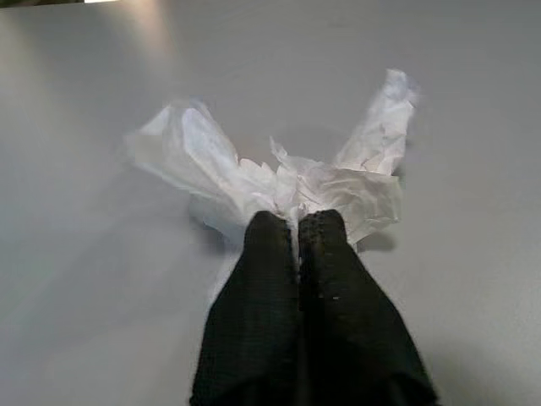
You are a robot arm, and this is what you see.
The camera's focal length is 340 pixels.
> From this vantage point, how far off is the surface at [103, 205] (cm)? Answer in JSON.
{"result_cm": 12.9}
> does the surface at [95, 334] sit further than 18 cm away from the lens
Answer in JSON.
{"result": false}
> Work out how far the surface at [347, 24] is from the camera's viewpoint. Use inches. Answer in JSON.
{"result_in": 9.1}
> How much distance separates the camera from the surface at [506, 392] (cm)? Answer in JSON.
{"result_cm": 7.4}
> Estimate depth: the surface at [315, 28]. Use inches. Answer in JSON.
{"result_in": 9.2}
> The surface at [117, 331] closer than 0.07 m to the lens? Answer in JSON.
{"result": false}
